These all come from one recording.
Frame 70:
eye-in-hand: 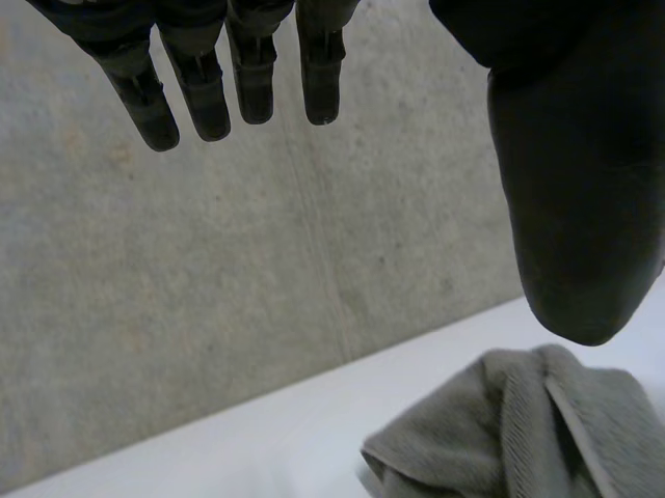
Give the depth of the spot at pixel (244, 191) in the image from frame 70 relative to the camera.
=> 62.6 cm
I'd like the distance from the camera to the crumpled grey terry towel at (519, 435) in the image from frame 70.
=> 26.7 cm
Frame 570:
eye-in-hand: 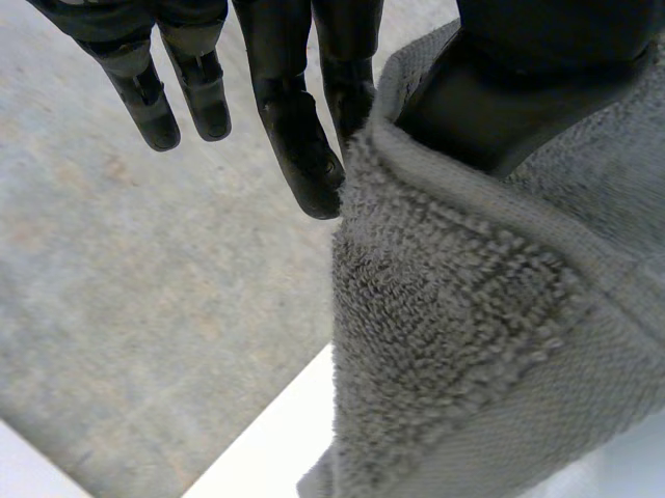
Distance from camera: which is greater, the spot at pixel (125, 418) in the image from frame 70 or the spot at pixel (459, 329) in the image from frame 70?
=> the spot at pixel (459, 329) in the image from frame 70
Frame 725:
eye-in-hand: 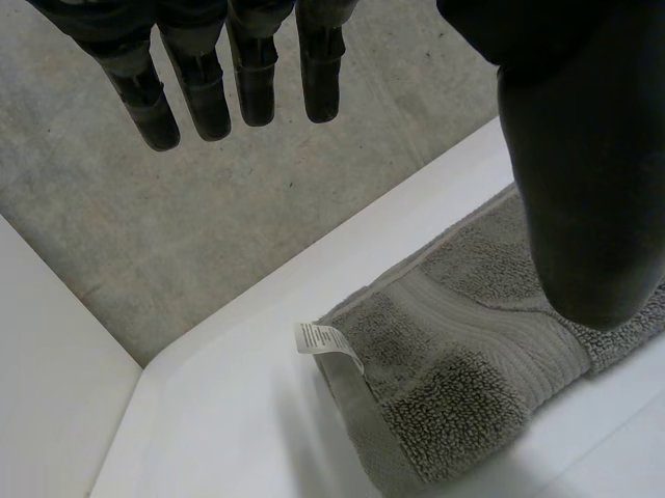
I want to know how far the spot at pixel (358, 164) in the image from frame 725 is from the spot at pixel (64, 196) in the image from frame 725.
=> 43.8 cm
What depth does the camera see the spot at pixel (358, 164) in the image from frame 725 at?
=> 67.1 cm
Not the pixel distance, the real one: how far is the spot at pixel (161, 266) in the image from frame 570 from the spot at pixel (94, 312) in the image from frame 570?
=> 10.8 cm
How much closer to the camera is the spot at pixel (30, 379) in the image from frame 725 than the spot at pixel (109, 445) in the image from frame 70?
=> 17.5 cm
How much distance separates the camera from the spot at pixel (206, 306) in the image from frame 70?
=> 61.5 cm
